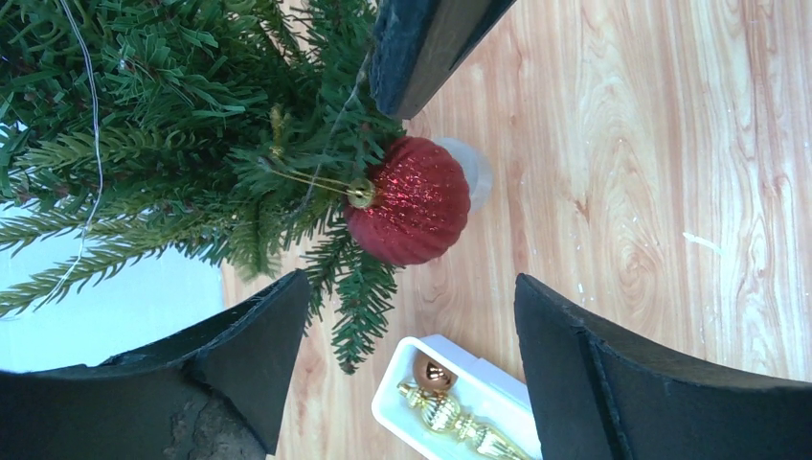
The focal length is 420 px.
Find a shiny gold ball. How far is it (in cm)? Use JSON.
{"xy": [435, 379], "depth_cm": 41.3}
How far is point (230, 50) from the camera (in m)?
0.134
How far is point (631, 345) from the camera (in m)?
0.087
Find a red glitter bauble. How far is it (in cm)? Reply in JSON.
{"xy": [407, 229], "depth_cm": 15.5}
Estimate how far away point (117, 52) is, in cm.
11.0
